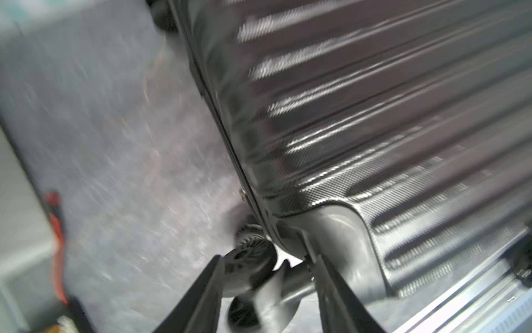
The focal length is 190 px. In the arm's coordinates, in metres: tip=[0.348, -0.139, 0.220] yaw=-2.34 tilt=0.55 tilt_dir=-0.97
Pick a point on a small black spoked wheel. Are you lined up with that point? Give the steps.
Small black spoked wheel: at (250, 276)
Where the gripper would land: (251, 204)
Gap right in the picture ≈ -0.009 m
Gap up in the picture ≈ -0.014 m
Picture right, in the arm's axes = (cos(yaw), sin(yaw)) = (cos(-2.34), sin(-2.34)) = (-0.696, -0.718)
Picture up, in the arm's axes = (-sin(yaw), cos(yaw)) = (0.718, -0.696)
Move = gap right · picture right + gap up · picture up = -0.009 · (-0.696, -0.718) + (-0.014) · (0.718, -0.696) = (-0.004, 0.016) m
New position = tip + move = (0.348, -0.139) + (-0.004, 0.016) = (0.344, -0.123) m
Distance to move = √((-0.004)² + 0.016²) = 0.016 m
Lined up (within 0.02 m)? 0.016 < 0.02, so yes
